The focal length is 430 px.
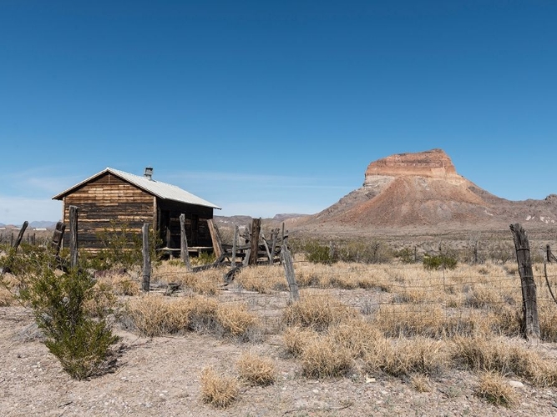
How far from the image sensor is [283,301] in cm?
1024

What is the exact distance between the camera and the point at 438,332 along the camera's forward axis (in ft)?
22.1

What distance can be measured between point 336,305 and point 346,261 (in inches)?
548

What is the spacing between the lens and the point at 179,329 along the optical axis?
7.43 meters

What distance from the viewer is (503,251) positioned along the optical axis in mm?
26871

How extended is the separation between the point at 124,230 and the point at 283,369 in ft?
26.7

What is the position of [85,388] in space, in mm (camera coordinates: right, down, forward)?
(-2251, 2104, 5119)

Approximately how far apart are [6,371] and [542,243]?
160 ft

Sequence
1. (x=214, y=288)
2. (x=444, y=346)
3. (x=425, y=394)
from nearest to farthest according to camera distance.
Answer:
(x=425, y=394) < (x=444, y=346) < (x=214, y=288)

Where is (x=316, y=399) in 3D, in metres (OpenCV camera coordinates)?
(0.41, 2.10, 4.75)

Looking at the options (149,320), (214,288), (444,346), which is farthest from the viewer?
(214,288)

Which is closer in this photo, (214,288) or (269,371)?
(269,371)

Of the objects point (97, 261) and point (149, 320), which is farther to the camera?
point (97, 261)

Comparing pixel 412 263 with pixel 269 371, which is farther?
pixel 412 263

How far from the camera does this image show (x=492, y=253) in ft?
81.0

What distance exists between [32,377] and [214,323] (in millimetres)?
2831

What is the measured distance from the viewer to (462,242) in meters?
50.4

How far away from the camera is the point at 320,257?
19.5m

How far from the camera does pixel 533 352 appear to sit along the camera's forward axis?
5362 millimetres

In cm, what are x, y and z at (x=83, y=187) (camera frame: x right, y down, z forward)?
(-901, -98, 2032)

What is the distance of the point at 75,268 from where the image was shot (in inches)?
238

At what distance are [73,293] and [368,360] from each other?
405cm

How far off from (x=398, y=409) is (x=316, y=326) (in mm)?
2895
